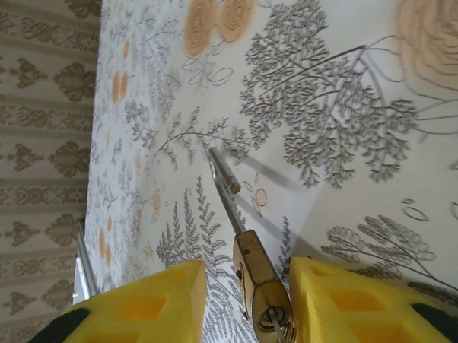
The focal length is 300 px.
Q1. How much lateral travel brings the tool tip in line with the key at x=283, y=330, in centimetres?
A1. right by 1.0cm

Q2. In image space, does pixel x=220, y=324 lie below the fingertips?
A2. yes

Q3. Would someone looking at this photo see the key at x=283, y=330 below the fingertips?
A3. yes

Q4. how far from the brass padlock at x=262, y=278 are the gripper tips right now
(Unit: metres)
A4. 0.005m

